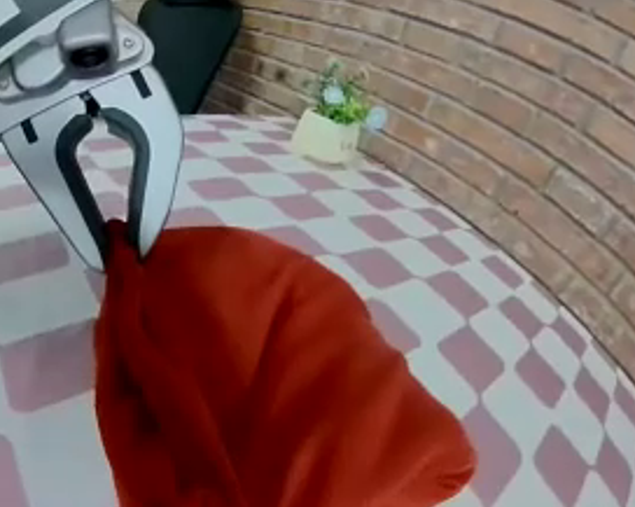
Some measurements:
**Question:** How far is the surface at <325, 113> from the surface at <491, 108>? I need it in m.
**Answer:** 0.286 metres

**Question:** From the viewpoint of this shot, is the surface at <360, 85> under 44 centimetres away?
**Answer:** Nope

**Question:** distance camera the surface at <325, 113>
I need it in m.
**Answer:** 0.652 metres

